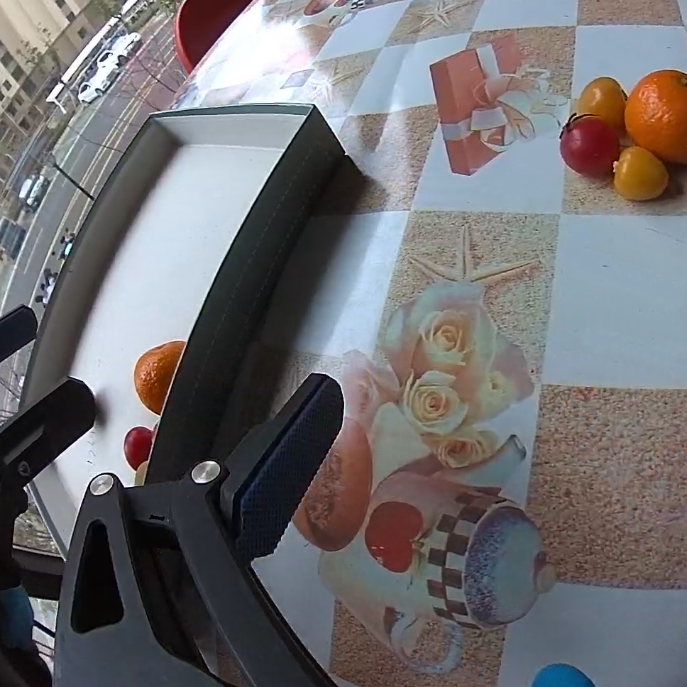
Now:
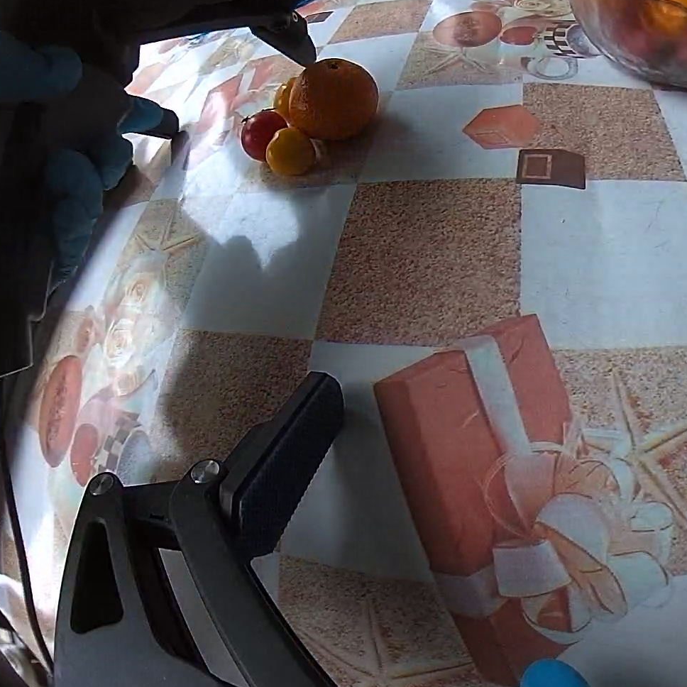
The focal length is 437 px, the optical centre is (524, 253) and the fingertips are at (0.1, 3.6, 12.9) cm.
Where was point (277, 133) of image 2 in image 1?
[627, 152]
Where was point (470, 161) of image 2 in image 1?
out of view
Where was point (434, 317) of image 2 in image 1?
out of view
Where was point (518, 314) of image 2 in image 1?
out of view
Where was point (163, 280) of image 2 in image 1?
[489, 322]
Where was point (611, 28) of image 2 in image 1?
out of view
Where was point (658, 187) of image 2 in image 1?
out of view
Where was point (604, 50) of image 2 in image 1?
out of view
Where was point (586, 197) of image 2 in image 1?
out of view
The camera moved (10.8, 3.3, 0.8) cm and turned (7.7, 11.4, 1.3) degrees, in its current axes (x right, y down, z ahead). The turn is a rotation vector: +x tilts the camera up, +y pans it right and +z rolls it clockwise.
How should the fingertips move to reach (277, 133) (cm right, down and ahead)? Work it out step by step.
Match in image 1: (627, 152)
Lens distortion: too large to triangulate
Depth by eye: about 15.3 cm
Right of the camera: about -10.1 cm
Down from the camera: about -4.9 cm
From the fingertips = (right, down, depth) - fingertips = (-10.1, -4.9, 15.3) - (0.1, 3.6, 12.9) = (-10.2, -8.5, 2.4) cm
If I closed now, would that point be between the fingertips? no
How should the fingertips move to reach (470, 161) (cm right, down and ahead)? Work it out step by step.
Match in image 1: out of view, so can't triangulate
Depth by eye: about 16.5 cm
Right of the camera = (x - centre x) * depth / focal length = (470 - 524) * 16.5 / 437 = -2.0 cm
Down from the camera = (y - centre y) * depth / focal length = (161 - 253) * 16.5 / 437 = -3.5 cm
From the fingertips = (right, down, depth) - fingertips = (-2.0, -3.5, 16.5) - (0.1, 3.6, 12.9) = (-2.1, -7.1, 3.6) cm
If I closed now, would that point be between the fingertips? no
